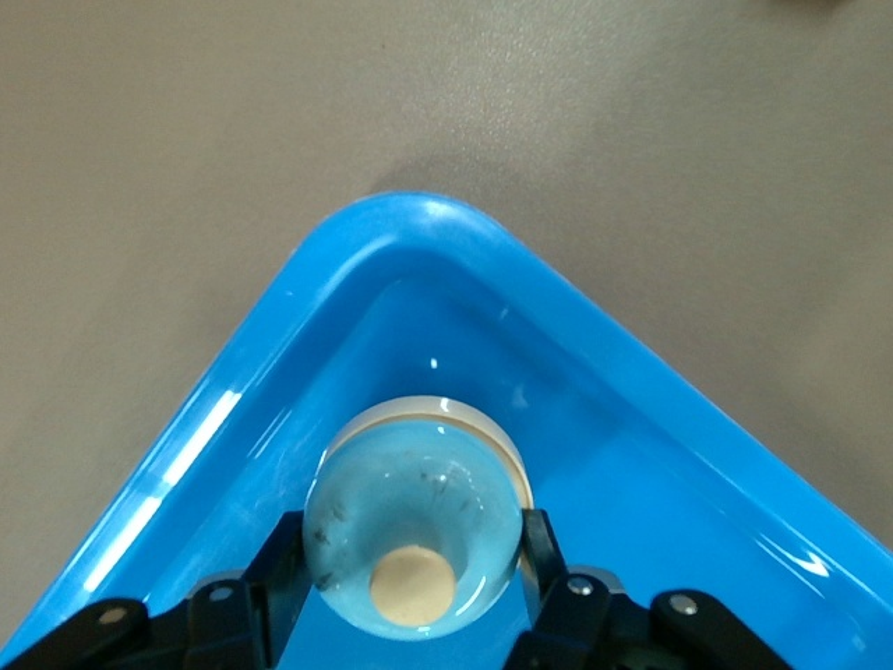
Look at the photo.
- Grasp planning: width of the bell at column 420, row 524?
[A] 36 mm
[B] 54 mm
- B
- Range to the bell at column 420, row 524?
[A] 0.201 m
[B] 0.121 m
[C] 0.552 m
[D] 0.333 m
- B
